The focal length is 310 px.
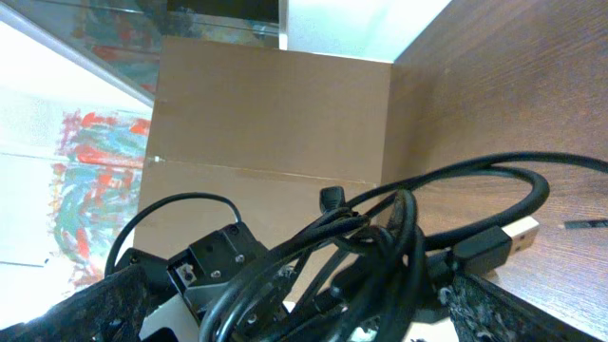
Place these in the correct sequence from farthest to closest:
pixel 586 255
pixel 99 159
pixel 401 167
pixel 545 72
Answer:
1. pixel 99 159
2. pixel 401 167
3. pixel 545 72
4. pixel 586 255

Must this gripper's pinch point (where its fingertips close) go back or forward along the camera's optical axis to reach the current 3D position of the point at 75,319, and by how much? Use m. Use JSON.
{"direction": "back", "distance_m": 0.030}

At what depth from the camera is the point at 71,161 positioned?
7.697 ft

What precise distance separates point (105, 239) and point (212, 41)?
2.052 meters

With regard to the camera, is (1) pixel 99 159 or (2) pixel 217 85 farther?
(1) pixel 99 159

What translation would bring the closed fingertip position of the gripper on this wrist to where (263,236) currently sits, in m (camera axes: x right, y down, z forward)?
(-0.117, 0.168, 0.869)

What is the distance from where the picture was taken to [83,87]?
1959 mm

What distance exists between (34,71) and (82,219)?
1.123m

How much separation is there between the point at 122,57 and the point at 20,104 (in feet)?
2.780

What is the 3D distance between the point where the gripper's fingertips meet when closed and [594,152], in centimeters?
39.6

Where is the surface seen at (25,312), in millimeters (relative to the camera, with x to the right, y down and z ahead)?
(-2043, 1044, 2267)

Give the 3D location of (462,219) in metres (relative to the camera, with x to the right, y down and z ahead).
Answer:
(0.289, 0.088, 0.552)

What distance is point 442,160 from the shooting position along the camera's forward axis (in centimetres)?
64.3

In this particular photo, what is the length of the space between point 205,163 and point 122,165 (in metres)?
1.784

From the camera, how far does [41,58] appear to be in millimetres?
1513

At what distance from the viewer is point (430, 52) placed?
29.71 inches

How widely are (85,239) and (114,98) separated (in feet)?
3.668

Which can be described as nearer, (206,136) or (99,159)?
(206,136)

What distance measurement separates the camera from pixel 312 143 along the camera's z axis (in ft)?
3.231

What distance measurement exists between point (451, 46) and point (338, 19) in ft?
0.989

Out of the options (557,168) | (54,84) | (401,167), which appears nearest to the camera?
(557,168)

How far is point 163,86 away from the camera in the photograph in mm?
974

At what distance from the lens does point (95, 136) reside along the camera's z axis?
2.365 m

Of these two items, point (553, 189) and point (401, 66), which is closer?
point (553, 189)

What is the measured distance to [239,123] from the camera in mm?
973

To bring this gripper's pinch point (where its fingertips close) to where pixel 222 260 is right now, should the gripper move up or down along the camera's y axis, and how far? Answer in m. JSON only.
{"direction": "down", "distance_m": 0.037}

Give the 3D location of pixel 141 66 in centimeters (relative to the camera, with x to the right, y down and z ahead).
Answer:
(-122.2, -79.3, 233.8)
